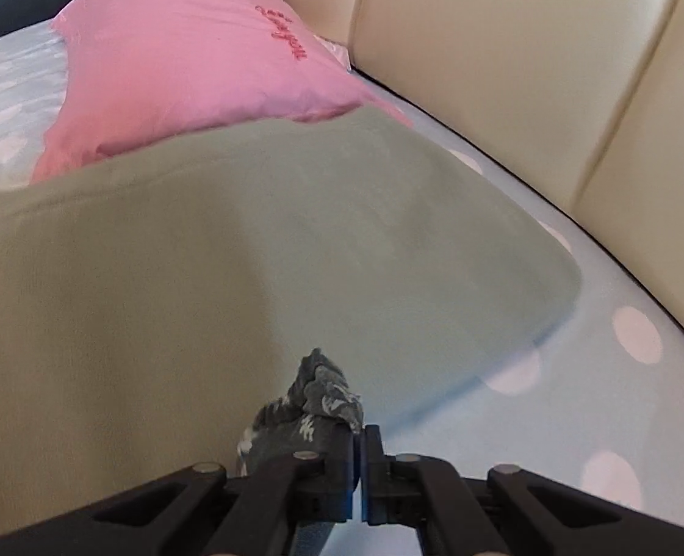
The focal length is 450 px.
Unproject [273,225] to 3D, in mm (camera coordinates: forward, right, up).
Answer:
(334, -50, 39)

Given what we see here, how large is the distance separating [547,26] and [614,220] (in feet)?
0.793

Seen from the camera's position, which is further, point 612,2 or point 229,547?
point 612,2

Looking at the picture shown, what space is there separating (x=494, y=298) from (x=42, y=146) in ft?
1.831

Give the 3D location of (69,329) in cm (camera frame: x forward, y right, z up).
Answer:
(24.5, -16.7, -2.7)

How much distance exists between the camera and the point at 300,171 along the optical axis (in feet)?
1.245

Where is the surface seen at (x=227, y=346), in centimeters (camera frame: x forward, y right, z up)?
(26.8, -6.9, -4.0)

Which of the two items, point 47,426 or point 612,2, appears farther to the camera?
point 612,2

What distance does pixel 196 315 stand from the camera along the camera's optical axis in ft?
0.901

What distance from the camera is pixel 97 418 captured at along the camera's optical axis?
222mm

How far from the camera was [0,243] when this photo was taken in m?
0.267

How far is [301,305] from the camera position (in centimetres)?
29.9

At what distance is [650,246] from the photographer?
1.400 ft

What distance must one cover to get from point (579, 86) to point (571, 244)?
183mm

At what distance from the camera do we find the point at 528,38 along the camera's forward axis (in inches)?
18.43

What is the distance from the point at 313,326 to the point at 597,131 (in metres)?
0.386

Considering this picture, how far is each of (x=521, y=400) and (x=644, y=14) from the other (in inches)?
16.35

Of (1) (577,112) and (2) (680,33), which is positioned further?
(1) (577,112)

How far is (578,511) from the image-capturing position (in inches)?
2.59

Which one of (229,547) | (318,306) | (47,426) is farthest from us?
(318,306)

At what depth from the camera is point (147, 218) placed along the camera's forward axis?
31.2cm

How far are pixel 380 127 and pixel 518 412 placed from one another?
302 millimetres

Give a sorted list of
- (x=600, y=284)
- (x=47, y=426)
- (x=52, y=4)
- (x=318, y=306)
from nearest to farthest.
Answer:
(x=47, y=426) < (x=318, y=306) < (x=600, y=284) < (x=52, y=4)
